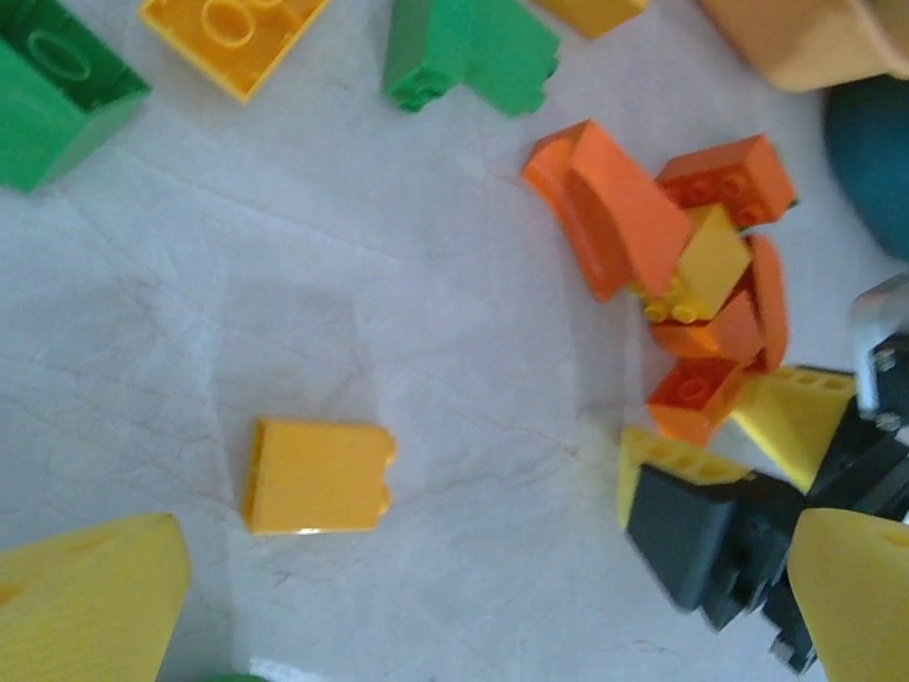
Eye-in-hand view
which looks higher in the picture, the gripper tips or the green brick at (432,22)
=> The green brick at (432,22).
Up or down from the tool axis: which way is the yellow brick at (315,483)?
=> down
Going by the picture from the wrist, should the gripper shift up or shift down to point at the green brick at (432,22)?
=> up
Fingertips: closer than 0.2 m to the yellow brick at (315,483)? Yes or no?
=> Yes.
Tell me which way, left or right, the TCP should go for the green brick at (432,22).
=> left
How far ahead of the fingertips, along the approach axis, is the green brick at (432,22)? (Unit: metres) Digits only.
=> 0.132
